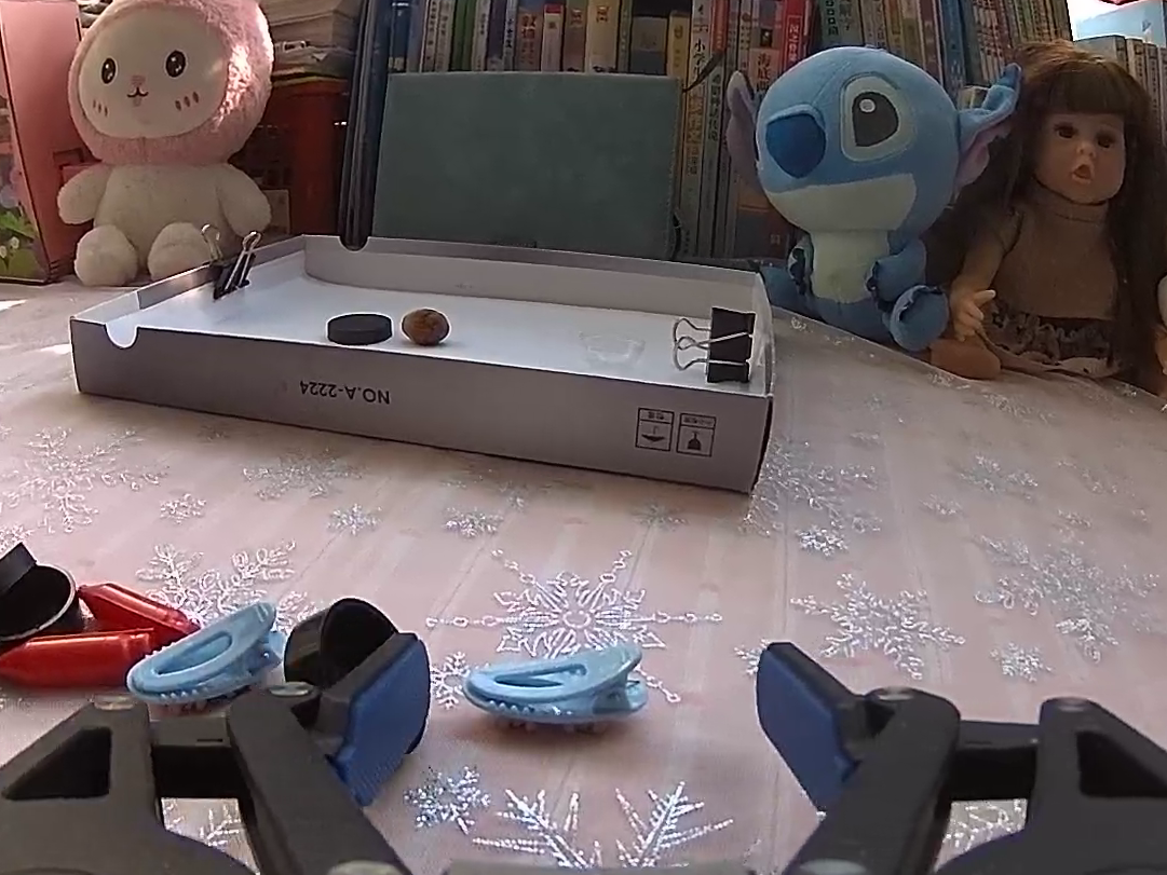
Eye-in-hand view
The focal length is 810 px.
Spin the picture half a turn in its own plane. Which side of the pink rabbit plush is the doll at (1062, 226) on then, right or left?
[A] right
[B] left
B

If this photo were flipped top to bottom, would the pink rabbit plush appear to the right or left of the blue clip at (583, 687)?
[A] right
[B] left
B

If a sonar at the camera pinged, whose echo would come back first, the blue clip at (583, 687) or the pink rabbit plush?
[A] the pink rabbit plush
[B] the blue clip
B

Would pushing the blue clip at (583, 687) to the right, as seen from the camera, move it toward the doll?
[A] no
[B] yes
B

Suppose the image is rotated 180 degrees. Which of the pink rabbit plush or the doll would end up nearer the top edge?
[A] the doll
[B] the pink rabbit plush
A

